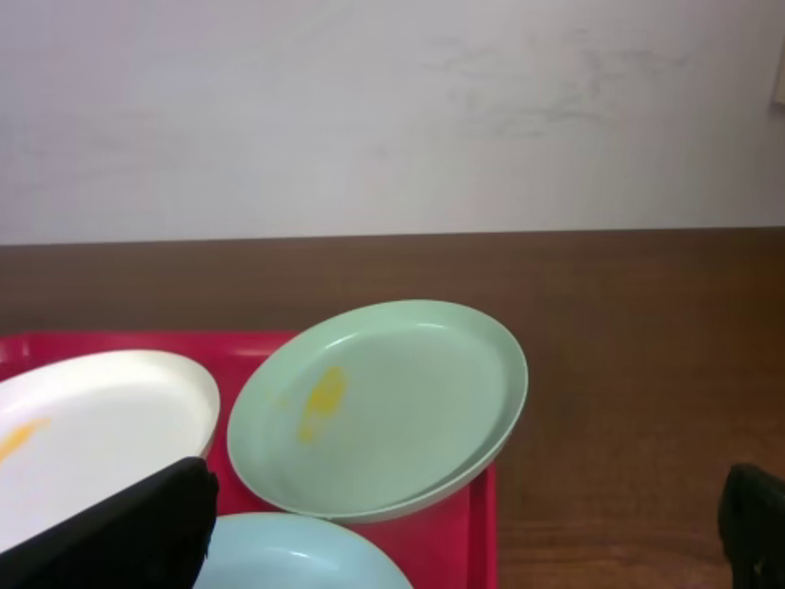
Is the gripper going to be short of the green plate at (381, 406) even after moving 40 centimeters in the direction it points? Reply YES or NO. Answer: NO
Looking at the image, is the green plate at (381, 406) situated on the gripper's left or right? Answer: Going by the photo, left.
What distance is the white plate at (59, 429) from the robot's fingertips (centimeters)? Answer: The fingertips are 37.2 centimeters from the white plate at (59, 429).
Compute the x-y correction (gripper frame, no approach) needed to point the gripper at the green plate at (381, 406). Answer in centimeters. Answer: The sideways and vertical offset from the gripper's axis to the green plate at (381, 406) is 5.6 centimeters left and 14.2 centimeters down.
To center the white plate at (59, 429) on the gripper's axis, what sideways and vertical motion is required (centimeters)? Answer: The in-plane displacement from the gripper axis to the white plate at (59, 429) amounts to 26.9 centimeters left and 15.5 centimeters down.
